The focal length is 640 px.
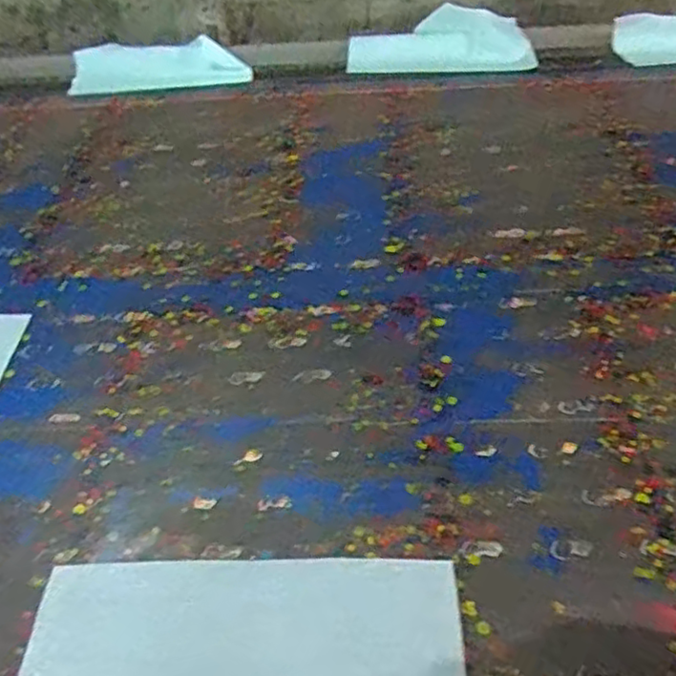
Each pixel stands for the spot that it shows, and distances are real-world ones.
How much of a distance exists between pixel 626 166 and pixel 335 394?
0.56m

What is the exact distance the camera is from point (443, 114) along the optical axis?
1027 millimetres

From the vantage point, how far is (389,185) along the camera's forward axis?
92.4cm

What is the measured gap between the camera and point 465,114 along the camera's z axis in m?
1.02

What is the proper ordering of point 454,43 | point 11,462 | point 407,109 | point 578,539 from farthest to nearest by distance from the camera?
1. point 454,43
2. point 407,109
3. point 11,462
4. point 578,539

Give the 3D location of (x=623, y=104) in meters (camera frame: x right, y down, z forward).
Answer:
(0.464, -0.380, 1.046)

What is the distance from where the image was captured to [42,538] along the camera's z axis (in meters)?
0.59

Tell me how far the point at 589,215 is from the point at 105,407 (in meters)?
0.65

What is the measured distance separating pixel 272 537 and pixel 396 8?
4.542ft

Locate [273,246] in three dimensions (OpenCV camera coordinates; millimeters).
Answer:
(-85, -120, 848)

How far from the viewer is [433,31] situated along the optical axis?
116.9 centimetres

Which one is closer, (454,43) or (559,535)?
(559,535)

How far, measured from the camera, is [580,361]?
0.69m

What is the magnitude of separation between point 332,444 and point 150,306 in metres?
0.31

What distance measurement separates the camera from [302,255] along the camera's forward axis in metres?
0.84

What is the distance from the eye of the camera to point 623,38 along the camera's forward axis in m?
1.15

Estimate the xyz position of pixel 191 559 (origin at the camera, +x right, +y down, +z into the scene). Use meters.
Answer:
(-0.130, 0.196, 0.570)

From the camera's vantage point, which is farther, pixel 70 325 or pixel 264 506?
pixel 70 325

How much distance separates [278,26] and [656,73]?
88.2cm

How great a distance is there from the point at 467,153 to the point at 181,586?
716 millimetres

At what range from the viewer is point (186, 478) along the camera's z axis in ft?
2.06

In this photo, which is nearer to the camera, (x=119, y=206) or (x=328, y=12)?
(x=119, y=206)

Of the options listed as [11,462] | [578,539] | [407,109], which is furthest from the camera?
[407,109]
